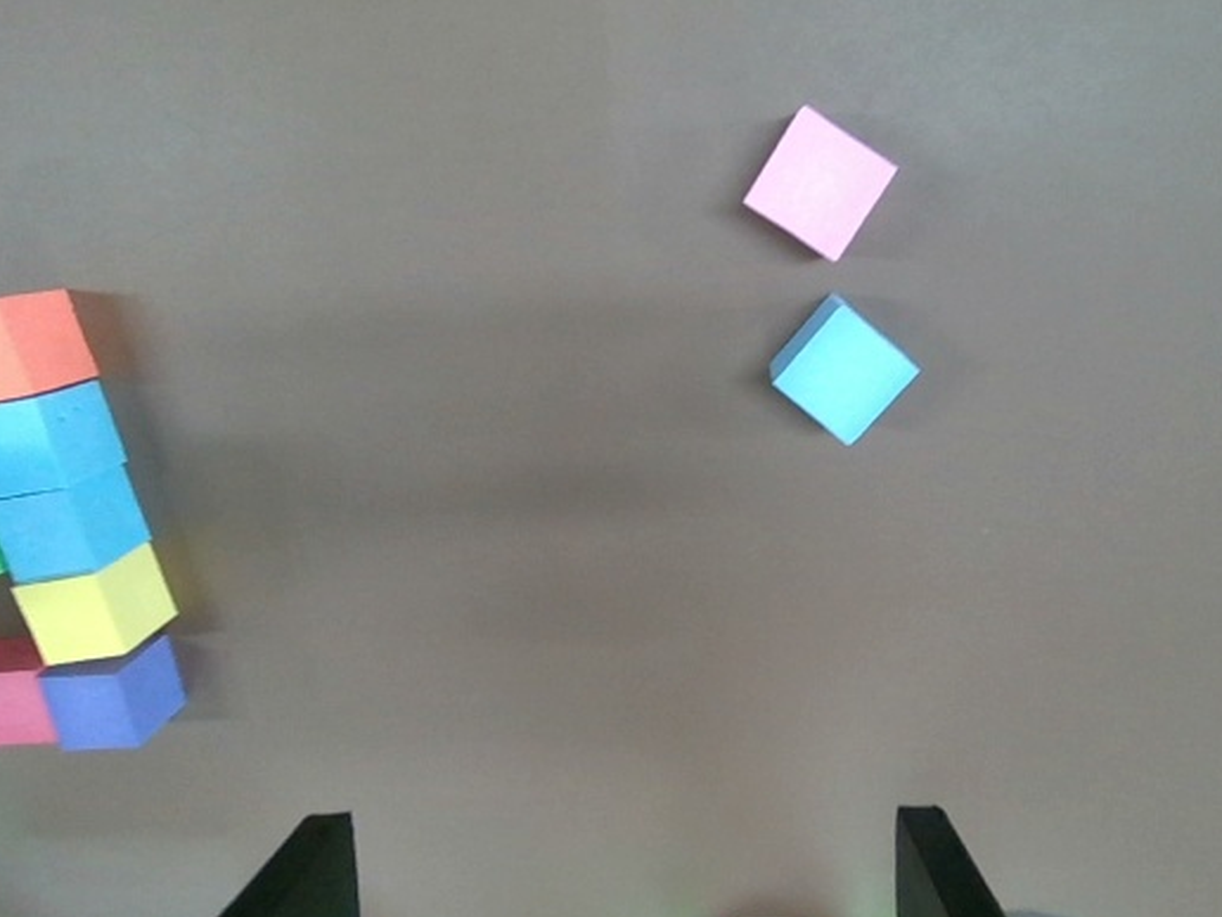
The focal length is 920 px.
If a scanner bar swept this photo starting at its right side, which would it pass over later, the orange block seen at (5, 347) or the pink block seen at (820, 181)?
the orange block
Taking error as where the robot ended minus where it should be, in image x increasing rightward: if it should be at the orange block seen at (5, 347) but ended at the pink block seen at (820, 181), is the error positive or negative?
positive
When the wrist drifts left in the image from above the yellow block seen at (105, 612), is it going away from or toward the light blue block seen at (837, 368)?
away from
